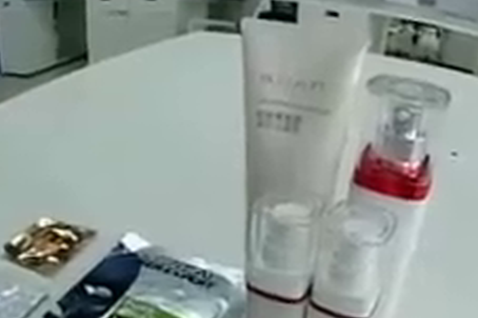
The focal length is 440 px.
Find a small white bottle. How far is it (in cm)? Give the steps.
Position in the image: (346, 291)
Endpoints: (309, 301), (371, 314)
Size in pixels = sqrt((371 - 309)^2 + (314 - 301)^2) = 63 px
Physical size: about 2.8 cm
Distance from the camera = focal length * physical size / size in pixels = 440 * 2.8 / 63 = 19.6 cm
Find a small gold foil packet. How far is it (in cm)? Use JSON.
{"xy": [47, 243], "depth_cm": 34.9}
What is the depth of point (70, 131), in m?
0.551
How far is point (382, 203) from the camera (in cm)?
20.4
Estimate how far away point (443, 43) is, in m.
4.095
